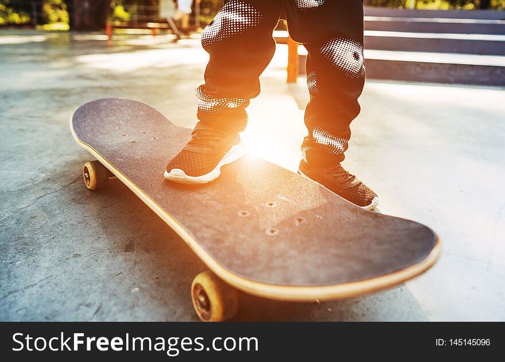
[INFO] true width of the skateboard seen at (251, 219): 20.9 cm
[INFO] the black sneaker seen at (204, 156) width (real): 7.5 cm
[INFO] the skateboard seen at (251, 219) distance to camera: 67.9 cm
